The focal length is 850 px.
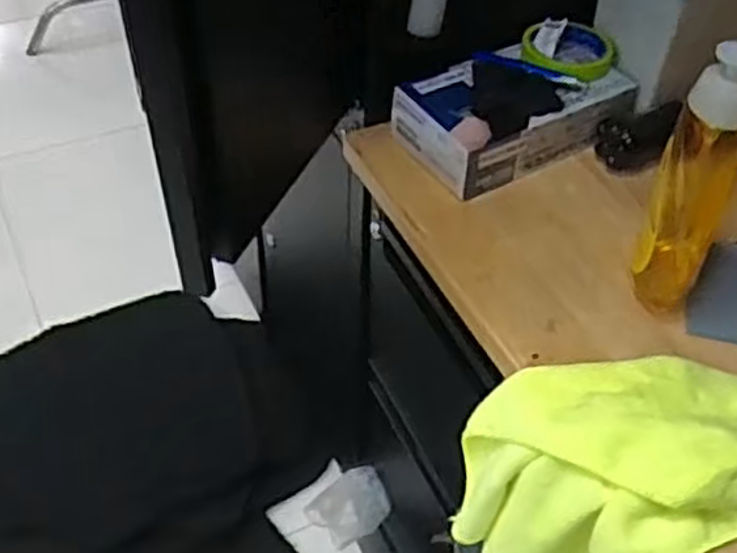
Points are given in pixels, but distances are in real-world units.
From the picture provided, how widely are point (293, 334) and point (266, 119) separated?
805 mm

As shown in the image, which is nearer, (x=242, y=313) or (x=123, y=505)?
(x=123, y=505)

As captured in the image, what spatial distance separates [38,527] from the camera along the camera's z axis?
1413 millimetres

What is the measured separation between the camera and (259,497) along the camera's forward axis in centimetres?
144.7

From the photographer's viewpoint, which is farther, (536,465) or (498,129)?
(498,129)

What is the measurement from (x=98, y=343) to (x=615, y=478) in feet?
4.036

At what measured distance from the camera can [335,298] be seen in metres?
1.480

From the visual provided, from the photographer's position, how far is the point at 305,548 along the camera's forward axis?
139.2cm

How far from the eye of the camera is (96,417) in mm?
1535

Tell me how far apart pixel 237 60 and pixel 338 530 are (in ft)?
2.229

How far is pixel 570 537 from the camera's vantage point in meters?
0.628

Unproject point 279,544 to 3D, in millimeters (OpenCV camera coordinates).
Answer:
(-145, 440, 1402)

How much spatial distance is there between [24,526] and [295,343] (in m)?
0.516

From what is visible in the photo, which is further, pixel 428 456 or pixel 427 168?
pixel 428 456

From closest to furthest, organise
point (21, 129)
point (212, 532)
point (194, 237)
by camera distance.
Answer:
point (194, 237)
point (212, 532)
point (21, 129)

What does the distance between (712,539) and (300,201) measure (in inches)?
39.69

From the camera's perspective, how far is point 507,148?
0.801 meters

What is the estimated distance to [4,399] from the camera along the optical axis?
1.546m

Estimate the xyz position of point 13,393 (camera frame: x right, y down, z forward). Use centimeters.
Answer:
(-61.6, 20.6, 155.4)

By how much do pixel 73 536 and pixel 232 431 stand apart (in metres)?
0.294

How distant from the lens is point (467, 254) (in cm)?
76.6

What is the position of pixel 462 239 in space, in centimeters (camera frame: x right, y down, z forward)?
(8.7, -3.4, 77.8)

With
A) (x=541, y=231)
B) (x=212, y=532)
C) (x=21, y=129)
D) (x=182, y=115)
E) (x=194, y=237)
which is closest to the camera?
(x=182, y=115)
